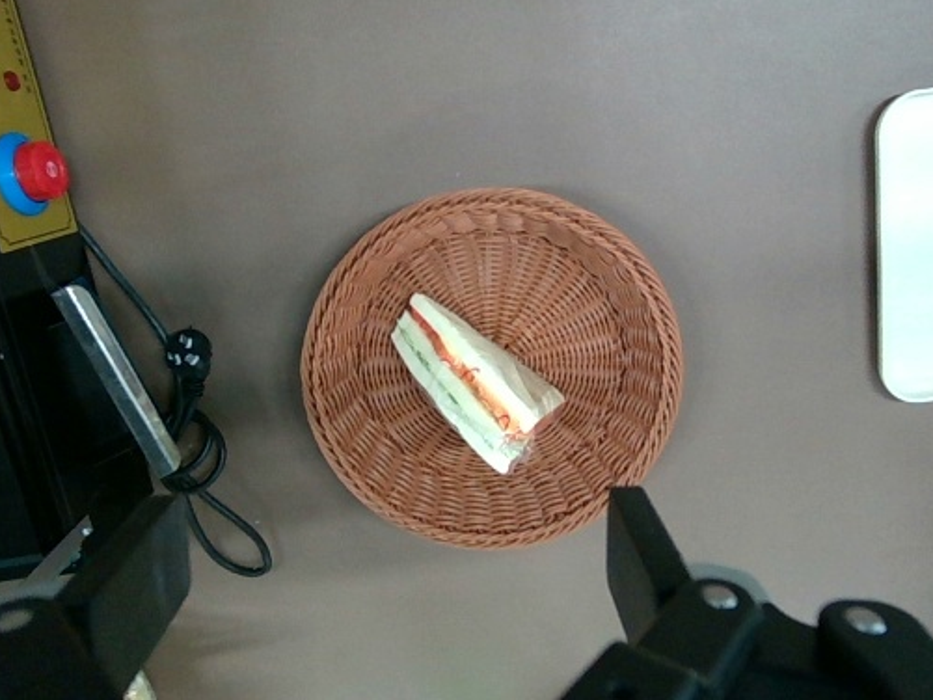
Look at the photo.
Would the claim that the red stop button at (x=41, y=170) is smaller than the basket weave be incorrect for the real objects?
no

If a laser pointer's dot moved from the basket weave to the red stop button at (x=41, y=170) on a screen displaying this picture, would it travel left or right?
left

Should I tell someone to clear more table space for the red stop button at (x=41, y=170) than for the basket weave?
no

In a mirrored, selfie-style preview of this shot, which way from the red stop button at (x=41, y=170) is the basket weave: left or right?
left

